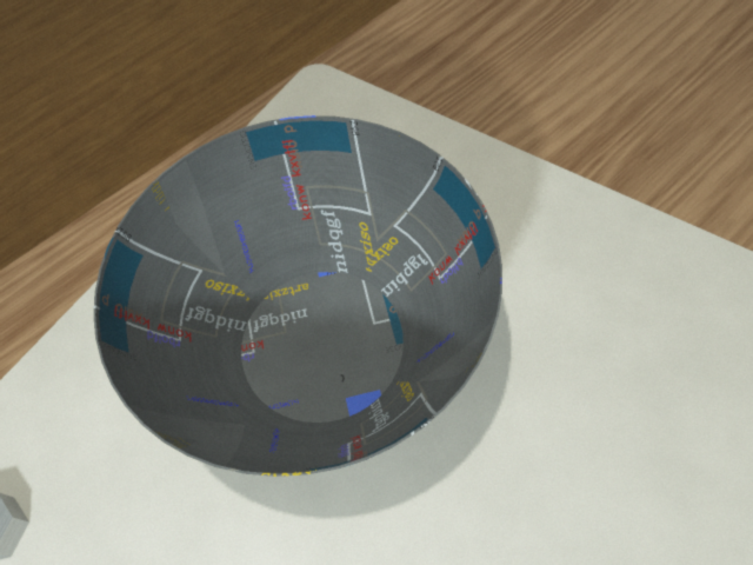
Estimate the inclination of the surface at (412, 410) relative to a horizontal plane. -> ~60 deg.
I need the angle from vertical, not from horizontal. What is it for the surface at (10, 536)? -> ~1 deg.
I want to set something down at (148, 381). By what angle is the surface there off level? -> ~65 deg.
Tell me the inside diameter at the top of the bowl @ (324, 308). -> ~19.8 centimeters.
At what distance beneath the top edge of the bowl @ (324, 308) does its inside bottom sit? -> ~9.1 centimeters.
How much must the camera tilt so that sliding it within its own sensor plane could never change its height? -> ~29 deg.
